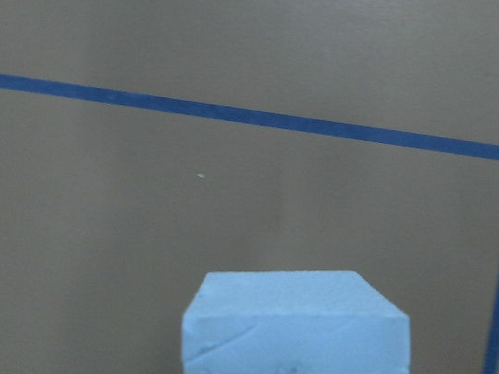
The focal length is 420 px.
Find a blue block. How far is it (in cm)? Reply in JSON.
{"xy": [249, 323], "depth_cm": 11.2}
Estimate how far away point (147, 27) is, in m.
0.295
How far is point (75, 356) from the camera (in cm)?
28.5
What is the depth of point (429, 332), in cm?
28.2
